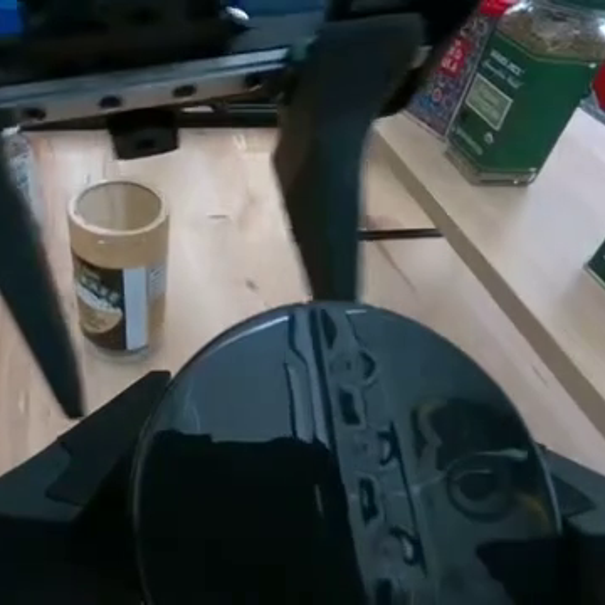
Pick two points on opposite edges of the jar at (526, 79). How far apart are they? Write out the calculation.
Physical size ≈ 5.4 cm
Edge pixels: (483, 58), (577, 105)
Apparent size = √((577 − 483)² + (105 − 58)²) = 105 px
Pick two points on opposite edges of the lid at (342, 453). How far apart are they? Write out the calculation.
Physical size ≈ 4.6 cm
Edge pixels: (136, 453), (538, 453)
Apparent size = 538 − 136 = 402 px
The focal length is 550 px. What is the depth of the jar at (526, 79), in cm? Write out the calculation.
Distance = focal length × physical size / apparent size = 550 × 5.4 / 105 = 28.3 cm
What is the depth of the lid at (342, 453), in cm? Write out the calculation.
Distance = focal length × physical size / apparent size = 550 × 4.6 / 402 = 6.3 cm
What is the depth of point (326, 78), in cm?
13.2
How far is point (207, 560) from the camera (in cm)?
5.7
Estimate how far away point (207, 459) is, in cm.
6.1
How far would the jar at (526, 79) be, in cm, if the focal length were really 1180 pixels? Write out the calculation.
Distance = focal length × physical size / apparent size = 1180 × 5.4 / 105 = 60.7 cm
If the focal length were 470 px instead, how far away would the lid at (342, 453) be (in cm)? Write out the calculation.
Distance = focal length × physical size / apparent size = 470 × 4.6 / 402 = 5.4 cm
